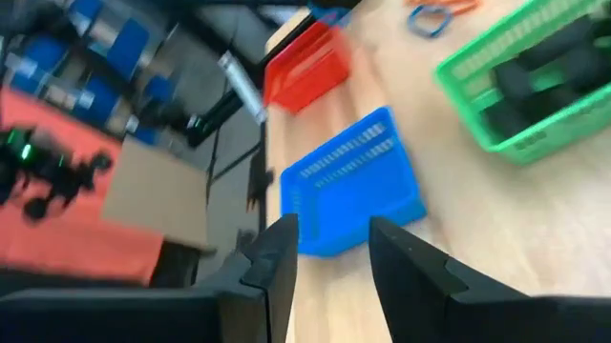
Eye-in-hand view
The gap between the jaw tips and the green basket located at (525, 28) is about 0.272 meters.
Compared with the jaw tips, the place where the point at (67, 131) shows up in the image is higher.
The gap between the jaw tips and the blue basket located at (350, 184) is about 0.264 meters.
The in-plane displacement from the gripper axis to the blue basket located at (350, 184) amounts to 0.042 meters to the right and 0.086 meters down.
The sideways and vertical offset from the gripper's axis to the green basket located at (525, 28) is 0.176 meters to the right and 0.081 meters up.
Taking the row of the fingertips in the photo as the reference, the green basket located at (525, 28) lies above it.
